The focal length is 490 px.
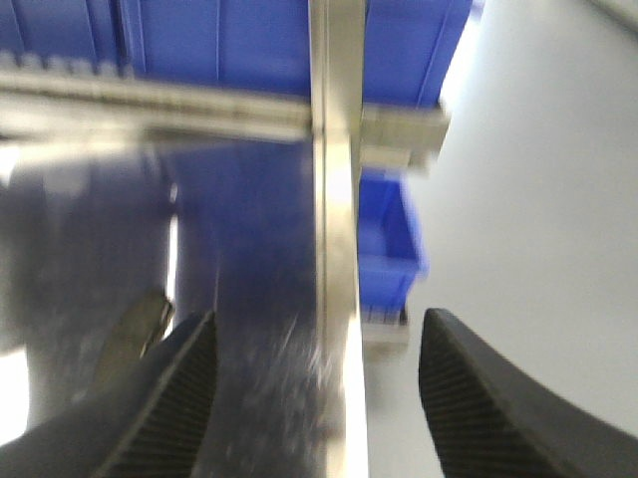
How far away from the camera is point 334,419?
0.365m

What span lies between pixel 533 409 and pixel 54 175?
0.636 metres

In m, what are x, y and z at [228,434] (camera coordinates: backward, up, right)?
(-0.358, -0.153, -0.064)

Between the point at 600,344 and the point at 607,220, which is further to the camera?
the point at 607,220

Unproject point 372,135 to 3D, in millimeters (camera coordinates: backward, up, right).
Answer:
(-718, 127, 80)

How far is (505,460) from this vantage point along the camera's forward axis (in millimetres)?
76

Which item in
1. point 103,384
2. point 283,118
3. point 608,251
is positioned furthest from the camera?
point 608,251

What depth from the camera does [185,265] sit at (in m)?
0.482

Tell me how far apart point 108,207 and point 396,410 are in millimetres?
901

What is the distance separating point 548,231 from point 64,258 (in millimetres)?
1592

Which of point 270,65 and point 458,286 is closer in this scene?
point 270,65

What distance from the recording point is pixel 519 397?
8.0 centimetres

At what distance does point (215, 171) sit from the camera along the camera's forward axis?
0.603m

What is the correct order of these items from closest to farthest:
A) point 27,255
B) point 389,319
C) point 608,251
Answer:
point 27,255 < point 389,319 < point 608,251

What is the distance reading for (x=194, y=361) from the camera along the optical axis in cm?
9.8

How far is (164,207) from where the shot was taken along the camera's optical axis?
550mm

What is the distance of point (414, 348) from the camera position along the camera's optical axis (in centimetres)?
131.3

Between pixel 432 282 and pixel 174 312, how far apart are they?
1195 millimetres

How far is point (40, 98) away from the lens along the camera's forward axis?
665 millimetres

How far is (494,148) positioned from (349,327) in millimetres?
1871

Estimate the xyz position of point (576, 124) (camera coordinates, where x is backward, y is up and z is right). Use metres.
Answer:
(-2.229, 0.441, 1.163)

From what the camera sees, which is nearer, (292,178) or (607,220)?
(292,178)

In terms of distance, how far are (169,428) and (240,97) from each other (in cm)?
63.3
